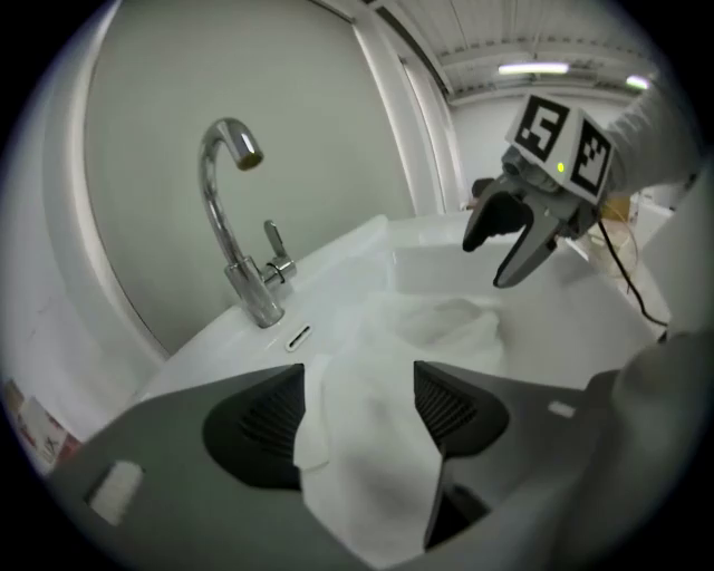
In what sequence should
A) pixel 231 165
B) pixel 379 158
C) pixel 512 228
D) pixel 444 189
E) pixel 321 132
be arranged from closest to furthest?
pixel 512 228 < pixel 231 165 < pixel 321 132 < pixel 379 158 < pixel 444 189

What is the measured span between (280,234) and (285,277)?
0.263 meters

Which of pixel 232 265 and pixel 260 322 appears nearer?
pixel 232 265

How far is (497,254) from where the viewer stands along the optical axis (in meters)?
0.271

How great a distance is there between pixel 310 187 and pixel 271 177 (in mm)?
142

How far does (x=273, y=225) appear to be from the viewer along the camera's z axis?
25.3 cm

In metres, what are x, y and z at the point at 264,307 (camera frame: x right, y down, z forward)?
(-0.145, 0.038, 0.233)

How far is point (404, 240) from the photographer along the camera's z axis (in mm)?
437

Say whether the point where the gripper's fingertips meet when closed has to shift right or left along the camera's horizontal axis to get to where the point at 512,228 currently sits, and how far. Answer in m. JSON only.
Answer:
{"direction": "right", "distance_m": 0.197}

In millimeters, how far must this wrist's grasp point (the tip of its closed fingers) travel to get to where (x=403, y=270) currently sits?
306

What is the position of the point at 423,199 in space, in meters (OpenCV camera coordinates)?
(0.478, -0.635, 1.152)

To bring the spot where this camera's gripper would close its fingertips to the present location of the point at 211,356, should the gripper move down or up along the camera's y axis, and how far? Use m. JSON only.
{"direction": "down", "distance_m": 0.062}

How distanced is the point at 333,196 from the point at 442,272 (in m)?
0.493

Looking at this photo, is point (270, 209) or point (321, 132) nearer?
point (270, 209)

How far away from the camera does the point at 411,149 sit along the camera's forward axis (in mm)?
989

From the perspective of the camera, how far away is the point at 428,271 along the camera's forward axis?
1.177ft

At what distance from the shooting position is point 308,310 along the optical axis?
0.278m

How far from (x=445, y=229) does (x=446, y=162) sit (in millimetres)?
1886

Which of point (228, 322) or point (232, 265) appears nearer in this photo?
point (232, 265)

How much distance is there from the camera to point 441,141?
1473mm

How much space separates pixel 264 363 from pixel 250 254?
312mm

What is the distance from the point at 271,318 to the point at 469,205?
205.9cm

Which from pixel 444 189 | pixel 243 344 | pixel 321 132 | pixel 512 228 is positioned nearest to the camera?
pixel 512 228

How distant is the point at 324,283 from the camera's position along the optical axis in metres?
0.341

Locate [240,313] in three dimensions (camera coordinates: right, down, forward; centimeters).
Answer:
(-20.4, 5.4, 24.7)

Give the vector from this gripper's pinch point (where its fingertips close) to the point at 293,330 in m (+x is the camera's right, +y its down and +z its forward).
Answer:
(-0.111, 0.021, 0.134)

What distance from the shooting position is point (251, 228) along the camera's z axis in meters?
0.390
